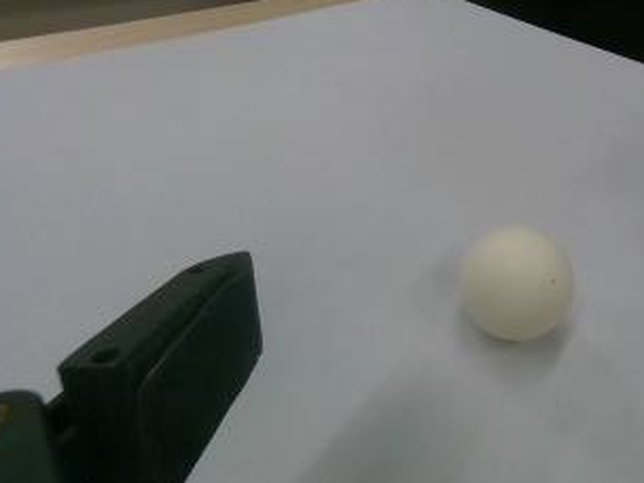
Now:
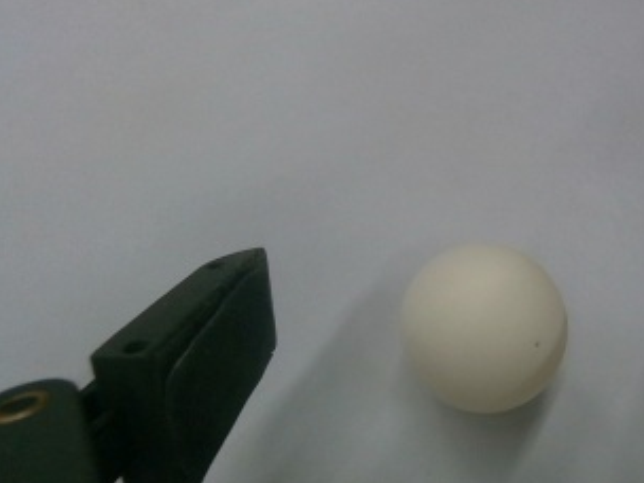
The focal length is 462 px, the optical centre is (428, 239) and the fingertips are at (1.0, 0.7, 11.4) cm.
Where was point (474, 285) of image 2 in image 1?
[510, 245]
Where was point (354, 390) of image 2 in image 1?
[417, 332]
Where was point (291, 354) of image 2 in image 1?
[358, 316]
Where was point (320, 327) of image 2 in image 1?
[389, 292]
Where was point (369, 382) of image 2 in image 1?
[428, 327]
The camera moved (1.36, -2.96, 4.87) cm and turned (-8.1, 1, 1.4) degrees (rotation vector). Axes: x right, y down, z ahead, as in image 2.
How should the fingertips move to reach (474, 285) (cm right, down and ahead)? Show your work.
In image 1: (510, 245)
Lens distortion: small
Corrected for the turn = (510, 245) rotated by (8.1, -1, -1.4) degrees = (502, 178)
Shift in y = 178 − 285 = -107 px
Pixels from centre = 178 − 239 = -61 px
Depth = (focal length × move down − pixels from centre × move ahead) / shift = (462 × (-2.96) − (-61) × 4.87) / (-107) = (-1367.52 − (-297.07)) / (-107) = -1070.45 / (-107) = 10.0 cm
Right of the camera = (x − centre x) × depth / focal length = (474 − 428) × 10.0 / 462 = 1.0 cm
Down from the camera = (y − centre y) × depth / focal length = (285 − 239) × 10.0 / 462 = 1.0 cm
Offset = (right, down, depth) − fingertips = (1.0, 1.0, 10.0) − (1.0, 0.7, 11.4) = (0.0, 0.3, -1.4) cm
Would closing now pinch that exact spot? yes
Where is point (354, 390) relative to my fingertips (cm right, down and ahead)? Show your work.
In image 1: (417, 332)
Lens distortion: small
Corrected for the turn = (417, 332) rotated by (8.1, -1, -1.4) degrees = (411, 266)
Shift in y = 266 − 390 = -124 px
Pixels from centre = 266 − 239 = 27 px
Depth = (focal length × move down − pixels from centre × move ahead) / shift = (462 × (-2.96) − 27 × 4.87) / (-124) = (-1367.52 − 131.49) / (-124) = -1499.01 / (-124) = 12.1 cm
Right of the camera = (x − centre x) × depth / focal length = (354 − 428) × 12.1 / 462 = -1.9 cm
Down from the camera = (y − centre y) × depth / focal length = (390 − 239) × 12.1 / 462 = 4.0 cm
Offset = (right, down, depth) − fingertips = (-1.9, 4.0, 12.1) − (1.0, 0.7, 11.4) = (-2.9, 3.3, 0.7) cm
Would closing now pinch that exact spot? no
